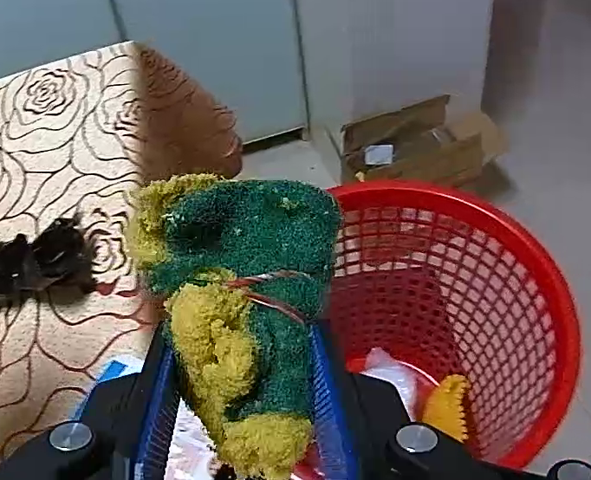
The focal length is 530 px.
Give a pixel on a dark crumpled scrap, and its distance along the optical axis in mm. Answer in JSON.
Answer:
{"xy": [29, 269], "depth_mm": 267}

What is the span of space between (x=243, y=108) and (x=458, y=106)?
1.668 feet

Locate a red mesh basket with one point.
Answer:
(475, 273)

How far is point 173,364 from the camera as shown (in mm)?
104

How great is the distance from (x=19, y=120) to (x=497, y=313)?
1.402ft

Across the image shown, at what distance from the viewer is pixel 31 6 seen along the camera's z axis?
0.89m

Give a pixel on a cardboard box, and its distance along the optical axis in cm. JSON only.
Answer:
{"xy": [423, 143], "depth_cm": 101.8}

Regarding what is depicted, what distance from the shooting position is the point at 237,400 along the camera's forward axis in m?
0.10

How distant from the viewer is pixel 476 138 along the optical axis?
97.9 cm

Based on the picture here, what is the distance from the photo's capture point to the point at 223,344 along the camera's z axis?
0.10m

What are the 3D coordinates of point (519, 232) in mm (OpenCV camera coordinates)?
(137, -3, 305)

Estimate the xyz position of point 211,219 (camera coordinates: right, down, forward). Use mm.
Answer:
(-19, -5, 123)

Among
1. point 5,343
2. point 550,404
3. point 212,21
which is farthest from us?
point 212,21

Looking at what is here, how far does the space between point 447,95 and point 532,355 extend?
34.37 inches

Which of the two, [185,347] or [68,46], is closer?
[185,347]

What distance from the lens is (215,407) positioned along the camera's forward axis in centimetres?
10.5

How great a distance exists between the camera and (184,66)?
3.654 feet

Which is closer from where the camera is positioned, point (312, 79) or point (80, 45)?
point (80, 45)

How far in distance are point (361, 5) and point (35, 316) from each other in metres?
0.77

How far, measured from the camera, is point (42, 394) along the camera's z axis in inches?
10.08
